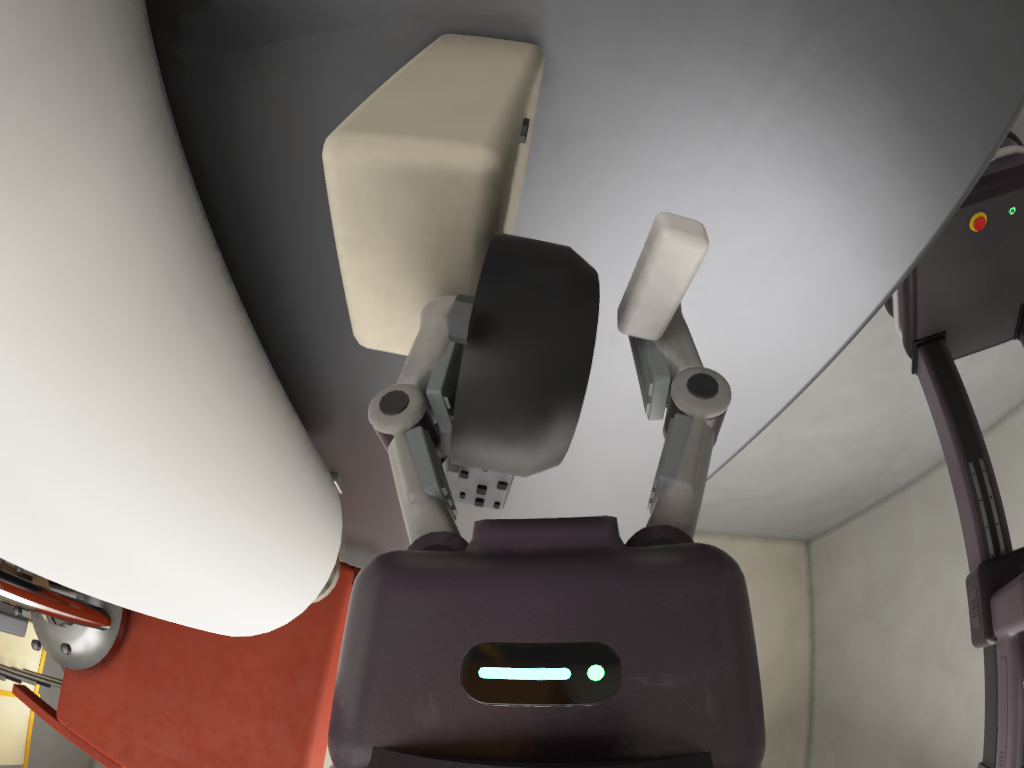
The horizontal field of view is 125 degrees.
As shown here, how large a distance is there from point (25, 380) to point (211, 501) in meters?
0.134

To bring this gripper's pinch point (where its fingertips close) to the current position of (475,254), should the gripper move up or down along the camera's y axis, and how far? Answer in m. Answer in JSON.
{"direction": "up", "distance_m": 0.019}

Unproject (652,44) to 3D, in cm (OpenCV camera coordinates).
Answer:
(5.5, -13.4, 14.6)

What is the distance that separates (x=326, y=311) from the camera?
0.311m

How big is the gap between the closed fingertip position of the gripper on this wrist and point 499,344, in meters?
0.037

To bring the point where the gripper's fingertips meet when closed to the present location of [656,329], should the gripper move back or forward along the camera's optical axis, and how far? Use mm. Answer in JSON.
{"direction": "back", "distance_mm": 27}

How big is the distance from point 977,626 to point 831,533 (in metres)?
2.448

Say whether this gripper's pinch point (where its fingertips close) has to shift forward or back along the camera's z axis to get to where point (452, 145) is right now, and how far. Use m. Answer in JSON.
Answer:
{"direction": "back", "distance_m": 0.026}

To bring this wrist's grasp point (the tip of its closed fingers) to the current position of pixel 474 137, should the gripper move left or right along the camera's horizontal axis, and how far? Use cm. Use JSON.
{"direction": "left", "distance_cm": 1.8}

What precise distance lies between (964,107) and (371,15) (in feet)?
0.886

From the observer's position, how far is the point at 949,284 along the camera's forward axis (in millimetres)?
694

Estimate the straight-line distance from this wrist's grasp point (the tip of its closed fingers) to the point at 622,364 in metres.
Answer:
0.204

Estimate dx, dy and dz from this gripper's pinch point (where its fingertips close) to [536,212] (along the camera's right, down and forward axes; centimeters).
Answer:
(0.3, -7.3, 10.6)

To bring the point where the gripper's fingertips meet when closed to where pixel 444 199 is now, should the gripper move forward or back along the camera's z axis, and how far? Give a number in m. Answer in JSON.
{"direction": "back", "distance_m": 0.018}

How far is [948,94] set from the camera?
4.57 inches

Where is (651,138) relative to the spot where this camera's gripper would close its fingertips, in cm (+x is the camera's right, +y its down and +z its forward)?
(5.2, -9.5, 6.2)

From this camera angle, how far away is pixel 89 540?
142mm

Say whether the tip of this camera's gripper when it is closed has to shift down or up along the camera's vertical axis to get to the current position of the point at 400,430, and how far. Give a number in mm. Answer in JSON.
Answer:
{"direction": "down", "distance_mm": 23}

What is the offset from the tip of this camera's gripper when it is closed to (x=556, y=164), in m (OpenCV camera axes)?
(0.011, -0.088, 0.082)

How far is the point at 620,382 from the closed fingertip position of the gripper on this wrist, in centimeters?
22.1
